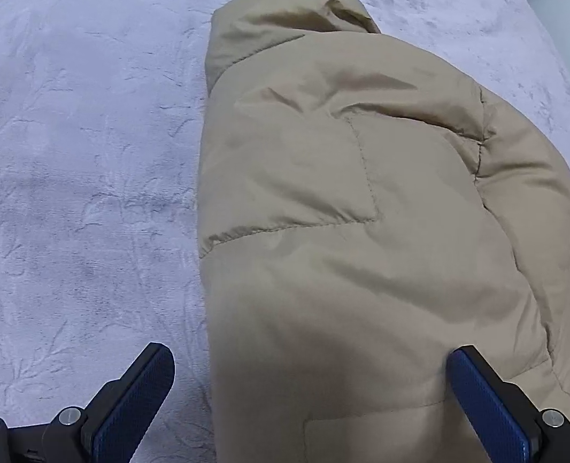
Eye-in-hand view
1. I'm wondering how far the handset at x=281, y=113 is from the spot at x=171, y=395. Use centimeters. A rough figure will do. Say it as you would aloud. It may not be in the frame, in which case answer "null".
null
2. I'd like the distance from the camera to the spot at x=187, y=70. Use centimeters. A rough figure will do. Say it as you would aloud.
twenty-two centimetres
3. Report the depth value at the spot at x=377, y=393. Use centimeters. A rough figure will do. Say it as you would aloud.
ten centimetres
4. For this image, determine the depth of the lavender plush bedspread at x=39, y=154. Use centimeters. A rough figure will do. Say it as you would aloud. It may not be in the frame, in which case answer "null".
seventeen centimetres
